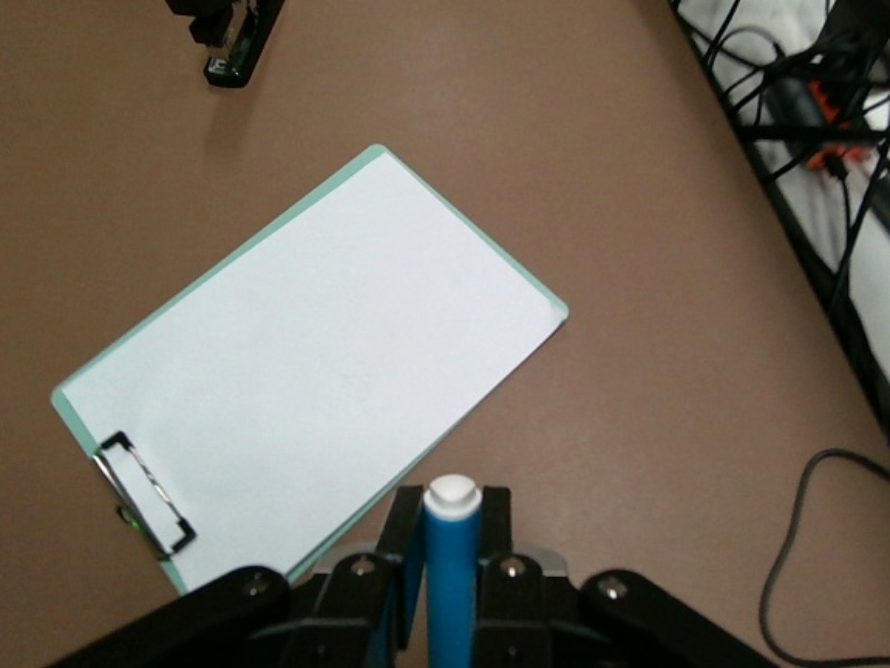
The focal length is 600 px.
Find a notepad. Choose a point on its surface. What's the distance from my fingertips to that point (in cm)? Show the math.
Where the fingertips would meet: at (455, 526), depth ≈ 16.4 cm
Notepad: at (277, 398), depth ≈ 41.3 cm
Forward = object depth − fingertip depth = 41.3 − 16.4 = 24.9 cm
Right of the fingertips ≈ -14.0 cm
Down from the fingertips ≈ 0.2 cm
Distance = √(forward² + right² + down²) = √(24.9² + (-14.0)² + 0.2²) = 28.6 cm
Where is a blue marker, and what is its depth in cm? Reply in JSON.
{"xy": [451, 500], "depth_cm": 14.7}
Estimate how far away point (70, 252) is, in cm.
47.2
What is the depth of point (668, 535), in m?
0.37
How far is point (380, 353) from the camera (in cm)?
42.4
